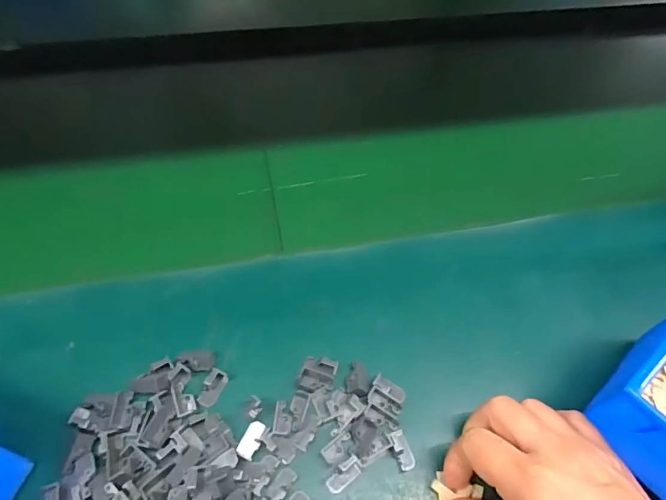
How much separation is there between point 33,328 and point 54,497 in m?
0.109

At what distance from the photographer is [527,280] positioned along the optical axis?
34.8cm

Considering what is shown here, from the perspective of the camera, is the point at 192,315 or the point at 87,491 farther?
the point at 192,315

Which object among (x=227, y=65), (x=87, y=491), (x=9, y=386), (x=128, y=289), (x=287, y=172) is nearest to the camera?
(x=87, y=491)

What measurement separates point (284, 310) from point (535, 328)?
18.1 cm

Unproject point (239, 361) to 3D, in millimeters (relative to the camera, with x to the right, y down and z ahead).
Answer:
(-60, 72, 291)

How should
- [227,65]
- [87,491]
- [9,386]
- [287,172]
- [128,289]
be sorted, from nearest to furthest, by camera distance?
[87,491], [9,386], [128,289], [287,172], [227,65]

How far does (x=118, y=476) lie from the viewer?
0.239 m

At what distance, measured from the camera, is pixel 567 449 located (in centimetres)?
21.6

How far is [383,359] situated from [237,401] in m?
0.098

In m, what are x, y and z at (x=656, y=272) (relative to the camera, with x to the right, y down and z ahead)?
(0.256, 0.018, 0.356)

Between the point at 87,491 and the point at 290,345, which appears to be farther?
the point at 290,345

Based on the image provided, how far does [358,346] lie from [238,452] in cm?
10.1

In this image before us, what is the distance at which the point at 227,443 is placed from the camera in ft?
0.839

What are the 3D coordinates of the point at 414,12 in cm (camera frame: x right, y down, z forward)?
(20.7, -59.9, 114.1)

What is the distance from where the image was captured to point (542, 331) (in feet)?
1.067

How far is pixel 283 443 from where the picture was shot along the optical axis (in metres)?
0.264

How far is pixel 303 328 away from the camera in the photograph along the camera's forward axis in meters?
0.309

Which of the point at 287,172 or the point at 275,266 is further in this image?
the point at 287,172

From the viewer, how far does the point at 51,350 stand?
290mm

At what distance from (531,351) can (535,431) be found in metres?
0.098

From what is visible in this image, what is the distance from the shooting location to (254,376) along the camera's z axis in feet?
0.944

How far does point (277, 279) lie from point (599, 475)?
0.697 ft
